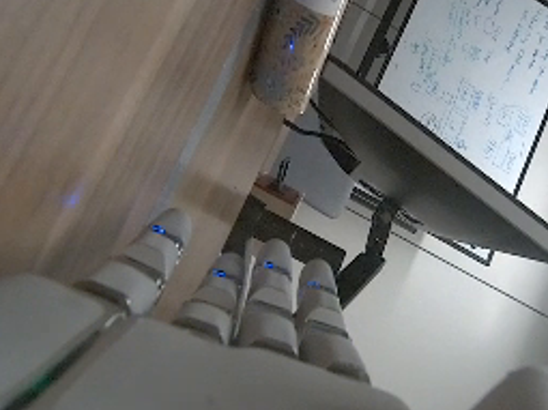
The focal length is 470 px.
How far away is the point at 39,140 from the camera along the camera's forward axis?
13.1 centimetres

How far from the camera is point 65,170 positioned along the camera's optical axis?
0.489ft

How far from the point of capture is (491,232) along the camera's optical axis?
587mm

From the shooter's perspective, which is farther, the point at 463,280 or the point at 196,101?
the point at 463,280

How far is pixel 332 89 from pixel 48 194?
0.449 meters

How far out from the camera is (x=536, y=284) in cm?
214.2

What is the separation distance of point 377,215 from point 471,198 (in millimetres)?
275

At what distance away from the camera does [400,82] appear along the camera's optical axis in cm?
209.9

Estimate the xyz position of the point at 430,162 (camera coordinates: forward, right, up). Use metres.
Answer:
(0.530, 0.183, 0.046)

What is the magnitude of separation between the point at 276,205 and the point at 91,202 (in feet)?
2.593

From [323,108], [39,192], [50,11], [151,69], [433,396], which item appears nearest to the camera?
[50,11]

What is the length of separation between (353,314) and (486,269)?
689mm

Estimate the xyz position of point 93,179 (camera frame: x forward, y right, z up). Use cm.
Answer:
(16.8, -5.5, 0.7)

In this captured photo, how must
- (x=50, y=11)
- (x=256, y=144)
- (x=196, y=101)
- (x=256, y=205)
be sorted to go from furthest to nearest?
(x=256, y=205)
(x=256, y=144)
(x=196, y=101)
(x=50, y=11)

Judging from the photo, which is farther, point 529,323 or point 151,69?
point 529,323

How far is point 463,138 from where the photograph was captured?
2.063m

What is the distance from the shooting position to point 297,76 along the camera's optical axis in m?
0.273

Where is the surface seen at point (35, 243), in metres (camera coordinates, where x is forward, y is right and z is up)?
(0.151, -0.065, -0.011)

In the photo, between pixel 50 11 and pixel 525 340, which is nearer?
pixel 50 11

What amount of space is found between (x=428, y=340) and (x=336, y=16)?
212.5cm

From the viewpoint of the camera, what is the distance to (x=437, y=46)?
83.18 inches

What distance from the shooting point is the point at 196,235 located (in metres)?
0.339

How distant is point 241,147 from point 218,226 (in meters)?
0.079
